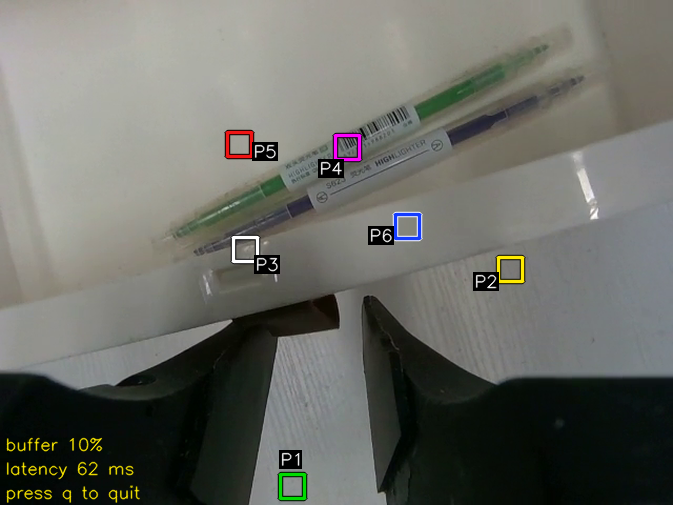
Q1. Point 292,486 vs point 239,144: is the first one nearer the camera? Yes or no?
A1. No.

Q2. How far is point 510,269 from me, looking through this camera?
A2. Approx. 0.215m.

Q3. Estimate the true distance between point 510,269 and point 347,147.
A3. Approx. 0.118m.

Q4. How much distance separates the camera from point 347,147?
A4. Approx. 0.150m.

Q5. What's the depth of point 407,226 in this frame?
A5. Approx. 0.080m.

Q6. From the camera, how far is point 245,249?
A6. Approx. 0.086m.

